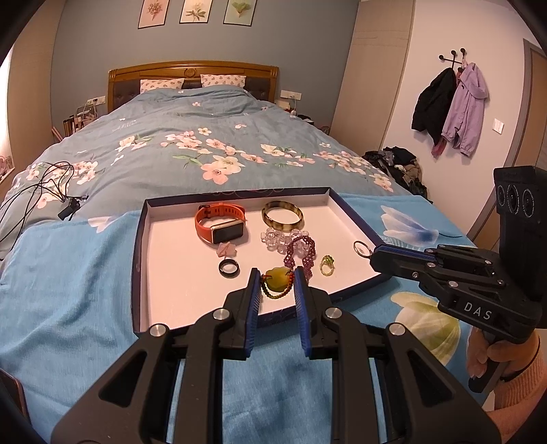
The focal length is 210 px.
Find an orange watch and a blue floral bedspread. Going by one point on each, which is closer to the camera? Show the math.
Orange watch: at (225, 232), depth ≈ 24.3 cm
Blue floral bedspread: at (170, 142), depth ≈ 56.4 cm
Compare the depths: 24.3 < 56.4
Answer: orange watch
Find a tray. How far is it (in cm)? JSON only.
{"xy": [177, 282], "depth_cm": 19.5}
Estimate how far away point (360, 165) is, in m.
0.87
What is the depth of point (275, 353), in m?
0.16
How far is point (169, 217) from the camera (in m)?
0.27
